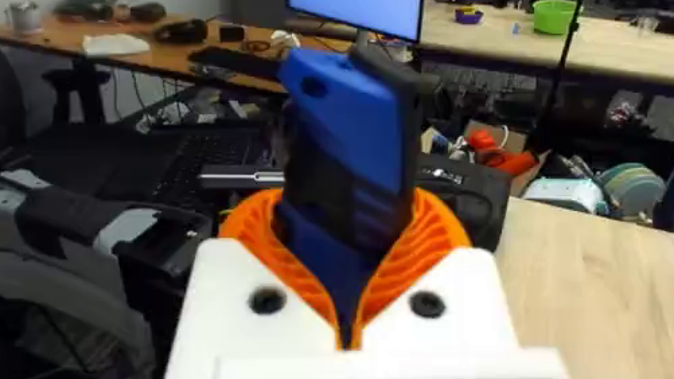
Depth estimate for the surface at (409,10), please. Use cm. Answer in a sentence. The surface at (409,10) lies at roughly 136 centimetres from the camera.
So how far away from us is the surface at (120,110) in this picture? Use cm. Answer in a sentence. The distance from the camera to the surface at (120,110) is 280 centimetres.
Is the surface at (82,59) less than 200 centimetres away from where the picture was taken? yes
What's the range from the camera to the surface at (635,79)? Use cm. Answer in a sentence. The z-distance from the camera to the surface at (635,79) is 198 centimetres.
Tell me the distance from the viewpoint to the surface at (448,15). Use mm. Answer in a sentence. Looking through the camera, the surface at (448,15) is about 2629 millimetres away.
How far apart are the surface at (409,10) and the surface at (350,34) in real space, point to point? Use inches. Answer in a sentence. The surface at (409,10) and the surface at (350,34) are 28 inches apart.
